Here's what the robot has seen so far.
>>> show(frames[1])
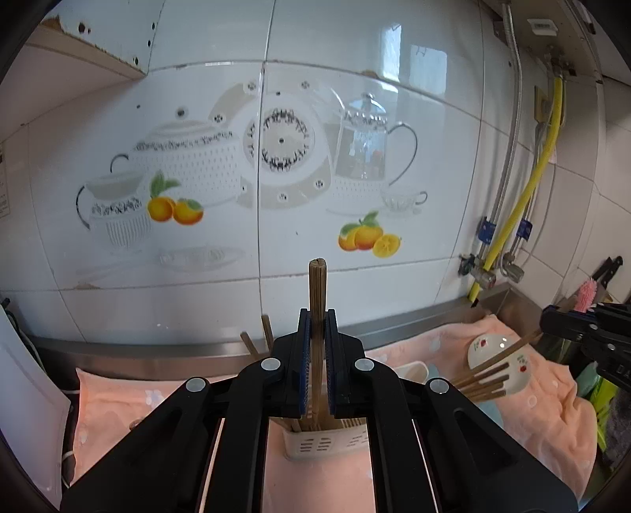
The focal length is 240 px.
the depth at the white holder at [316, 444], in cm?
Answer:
22.6 cm
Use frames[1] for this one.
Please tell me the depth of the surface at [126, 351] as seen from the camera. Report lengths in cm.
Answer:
26.7 cm
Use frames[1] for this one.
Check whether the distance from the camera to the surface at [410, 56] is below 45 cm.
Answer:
Yes
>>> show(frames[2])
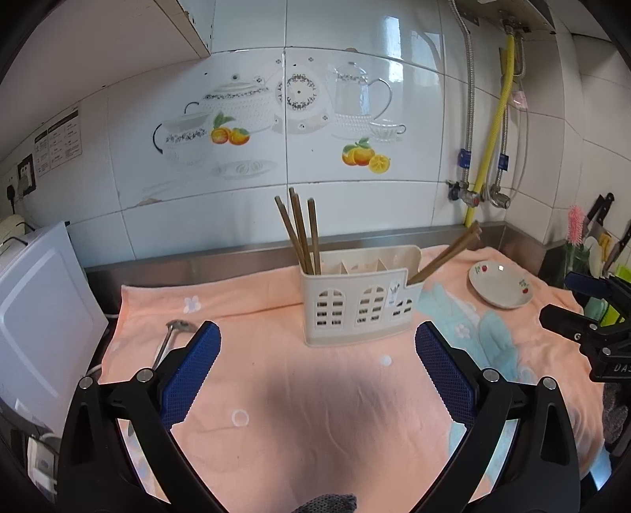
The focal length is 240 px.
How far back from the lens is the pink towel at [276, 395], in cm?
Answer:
29.5 cm
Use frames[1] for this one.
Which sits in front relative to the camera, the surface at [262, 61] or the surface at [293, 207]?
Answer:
The surface at [262, 61]
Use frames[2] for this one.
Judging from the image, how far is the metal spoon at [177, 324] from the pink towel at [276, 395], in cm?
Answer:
20.9 cm
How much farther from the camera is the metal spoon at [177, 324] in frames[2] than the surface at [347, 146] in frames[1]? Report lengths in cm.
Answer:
10.8 cm
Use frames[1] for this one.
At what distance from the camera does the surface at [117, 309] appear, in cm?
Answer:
24.7 cm
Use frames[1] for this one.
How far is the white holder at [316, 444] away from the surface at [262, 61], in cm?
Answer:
42.2 cm
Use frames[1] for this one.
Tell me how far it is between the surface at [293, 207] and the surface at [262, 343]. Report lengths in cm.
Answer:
20.5 cm
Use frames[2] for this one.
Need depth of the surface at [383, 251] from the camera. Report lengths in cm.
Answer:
37.9 cm
